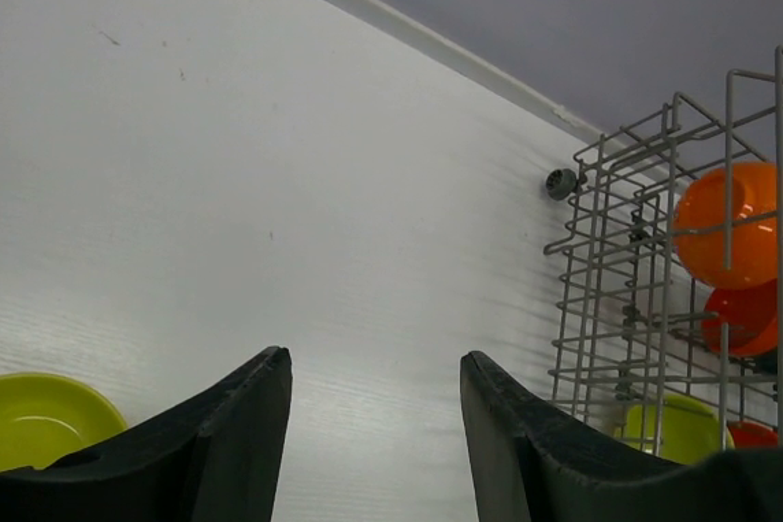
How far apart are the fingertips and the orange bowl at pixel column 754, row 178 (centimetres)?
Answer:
41.9
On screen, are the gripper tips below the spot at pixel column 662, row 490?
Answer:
no
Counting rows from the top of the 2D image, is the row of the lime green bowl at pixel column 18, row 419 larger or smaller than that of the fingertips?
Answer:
larger
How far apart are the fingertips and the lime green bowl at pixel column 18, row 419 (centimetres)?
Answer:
28.8
